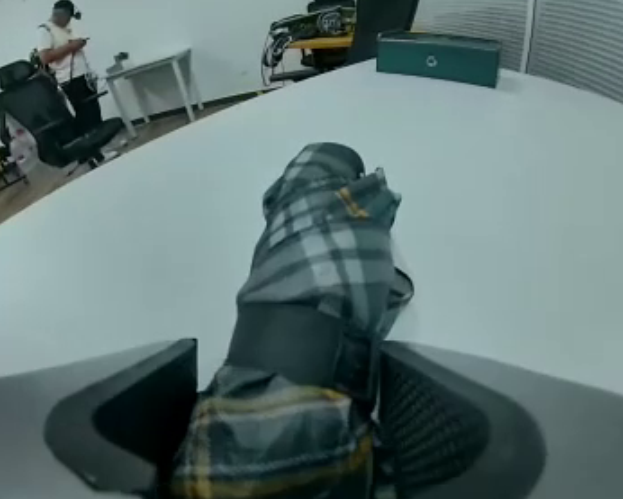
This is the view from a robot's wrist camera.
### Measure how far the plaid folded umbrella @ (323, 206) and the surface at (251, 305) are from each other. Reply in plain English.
Looks like 3.9cm.

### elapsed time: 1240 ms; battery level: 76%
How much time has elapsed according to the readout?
1240 ms

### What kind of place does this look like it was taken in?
It looks like an office or workroom with desks and black chairs.

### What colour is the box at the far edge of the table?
The box is dark green.

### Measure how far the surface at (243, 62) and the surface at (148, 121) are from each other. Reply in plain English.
~136.0cm

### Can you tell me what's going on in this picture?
A gripper is positioned around a folded plaid umbrella lying on a white table, with a person standing in the background of an office-like room.

